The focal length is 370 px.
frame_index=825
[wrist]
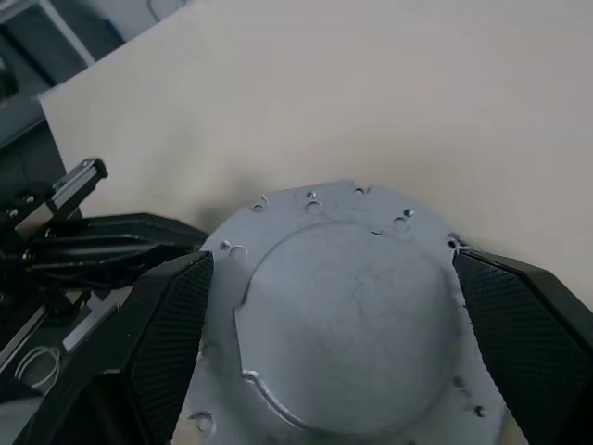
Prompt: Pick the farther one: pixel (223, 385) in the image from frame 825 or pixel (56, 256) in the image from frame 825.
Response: Pixel (56, 256) in the image from frame 825 is further away.

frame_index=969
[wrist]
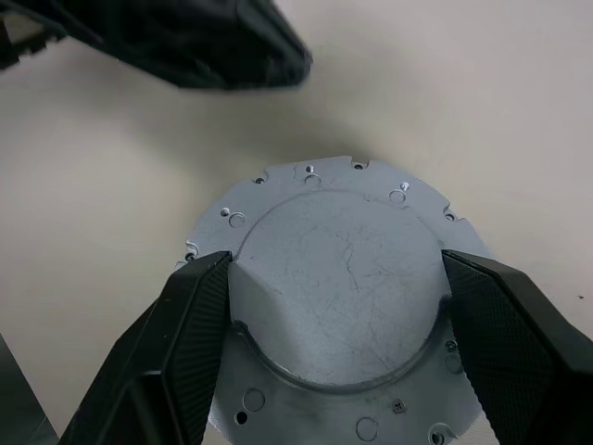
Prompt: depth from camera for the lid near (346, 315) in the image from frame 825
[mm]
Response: 91 millimetres.

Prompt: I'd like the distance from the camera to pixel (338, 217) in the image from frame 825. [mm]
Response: Maybe 106 millimetres.

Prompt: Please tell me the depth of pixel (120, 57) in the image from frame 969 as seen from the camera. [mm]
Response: That's 81 millimetres.

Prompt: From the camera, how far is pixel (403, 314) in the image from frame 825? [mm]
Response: The camera is 91 millimetres from pixel (403, 314) in the image from frame 825.

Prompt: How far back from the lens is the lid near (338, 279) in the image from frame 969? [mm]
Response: Its depth is about 92 millimetres.

